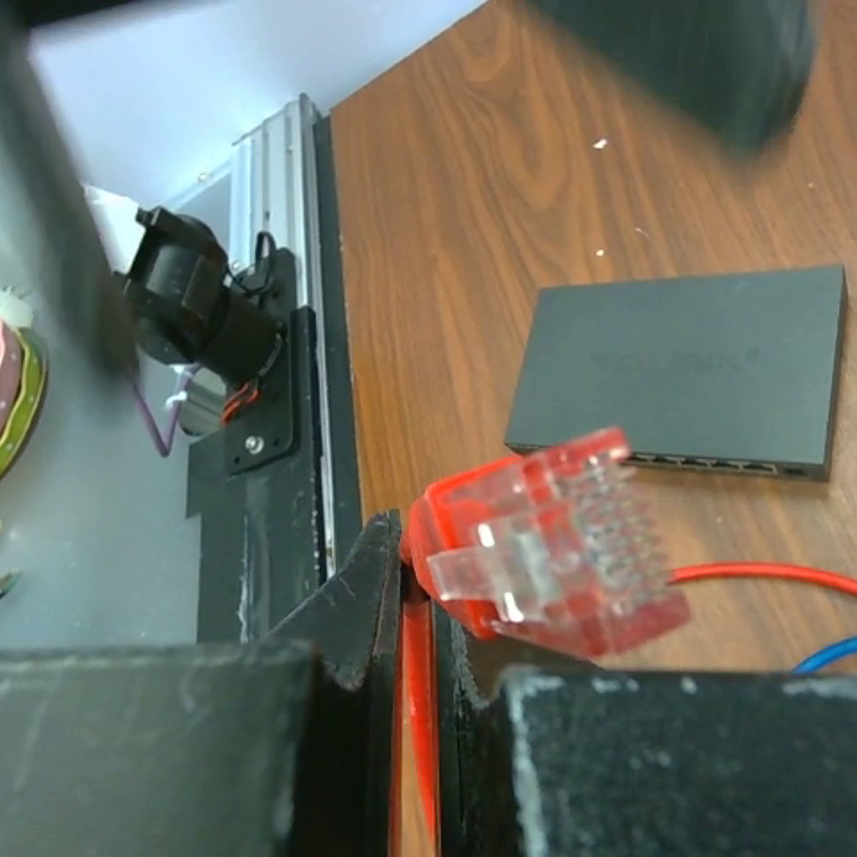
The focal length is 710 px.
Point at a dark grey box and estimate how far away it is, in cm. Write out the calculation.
Pixel: (715, 370)
Edge pixels: (527, 347), (835, 373)
Size in the image = sqrt((835 - 527)^2 + (373 - 347)^2) = 309 px
Physical size ≈ 15.7 cm
Distance from the camera = focal length * physical size / size in the image = 710 * 15.7 / 309 = 36.1 cm
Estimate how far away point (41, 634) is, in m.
0.601
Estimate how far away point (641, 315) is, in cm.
37.4
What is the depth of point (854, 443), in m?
0.319
